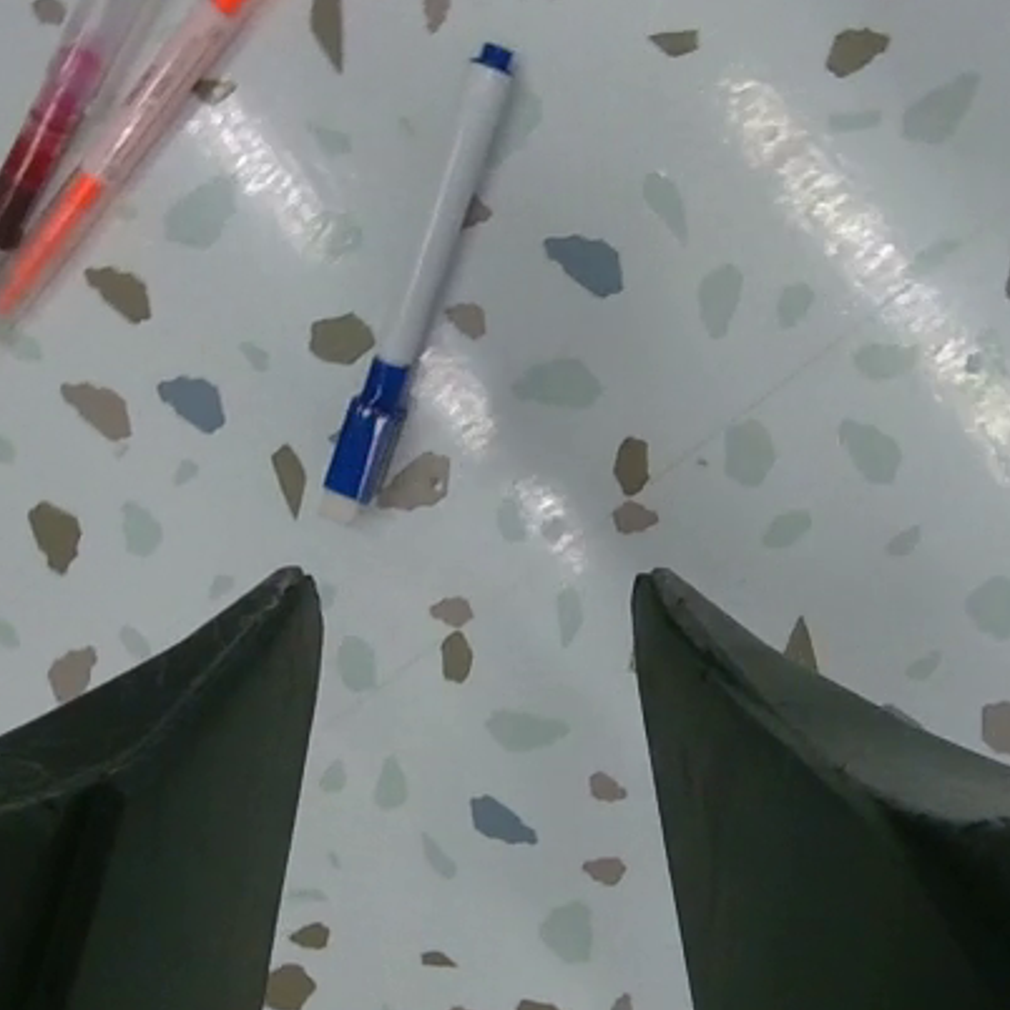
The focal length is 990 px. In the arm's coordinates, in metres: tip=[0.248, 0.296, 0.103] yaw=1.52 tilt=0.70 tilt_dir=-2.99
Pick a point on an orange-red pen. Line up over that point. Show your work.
Orange-red pen: pixel (197, 41)
Where the gripper would land: (541, 472)
Offset right in the image ≈ -0.076 m
Offset up in the image ≈ 0.097 m
Image right, in the arm's axes = (cos(yaw), sin(yaw)) = (cos(1.52), sin(1.52)) = (0.051, 0.999)
Image up, in the arm's axes = (-sin(yaw), cos(yaw)) = (-0.999, 0.051)
Move = offset right * image right + offset up * image up = -0.076 * (0.051, 0.999) + 0.097 * (-0.999, 0.051) = (-0.101, -0.071) m
New position = tip + move = (0.248, 0.296) + (-0.101, -0.071) = (0.147, 0.225) m
Length of the move = sqrt((-0.101)^2 + (-0.071)^2) = 0.123 m
Already lined up (within 0.02 m)? 0.123 >= 0.02, so no
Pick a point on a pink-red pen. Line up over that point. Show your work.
Pink-red pen: pixel (11, 194)
Where the gripper would land: (541, 472)
Offset right in the image ≈ -0.125 m
Offset up in the image ≈ 0.066 m
Image right, in the arm's axes = (cos(yaw), sin(yaw)) = (cos(1.52), sin(1.52)) = (0.051, 0.999)
Image up, in the arm's axes = (-sin(yaw), cos(yaw)) = (-0.999, 0.051)
Move = offset right * image right + offset up * image up = -0.125 * (0.051, 0.999) + 0.066 * (-0.999, 0.051) = (-0.072, -0.122) m
New position = tip + move = (0.248, 0.296) + (-0.072, -0.122) = (0.176, 0.174) m
Length of the move = sqrt((-0.072)^2 + (-0.122)^2) = 0.142 m
Already lined up (within 0.02 m)? 0.142 >= 0.02, so no
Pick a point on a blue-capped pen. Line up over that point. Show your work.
Blue-capped pen: pixel (428, 290)
Where the gripper would land: (541, 472)
Offset right in the image ≈ -0.025 m
Offset up in the image ≈ 0.043 m
Image right, in the arm's axes = (cos(yaw), sin(yaw)) = (cos(1.52), sin(1.52)) = (0.051, 0.999)
Image up, in the arm's axes = (-sin(yaw), cos(yaw)) = (-0.999, 0.051)
Move = offset right * image right + offset up * image up = -0.025 * (0.051, 0.999) + 0.043 * (-0.999, 0.051) = (-0.044, -0.023) m
New position = tip + move = (0.248, 0.296) + (-0.044, -0.023) = (0.204, 0.273) m
Length of the move = sqrt((-0.044)^2 + (-0.023)^2) = 0.050 m
Already lined up (within 0.02 m)? 0.050 >= 0.02, so no
